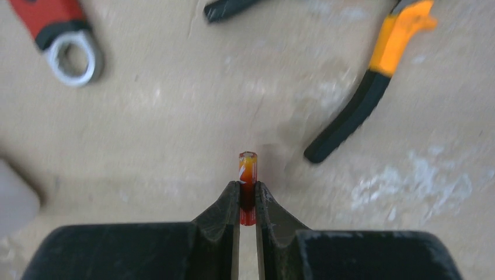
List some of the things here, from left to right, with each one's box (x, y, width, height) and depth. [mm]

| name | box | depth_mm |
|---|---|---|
| white plastic container | [0, 159, 40, 81] | 172 |
| red and gray tool | [9, 0, 94, 87] | 141 |
| orange and black pliers | [204, 0, 233, 163] | 117 |

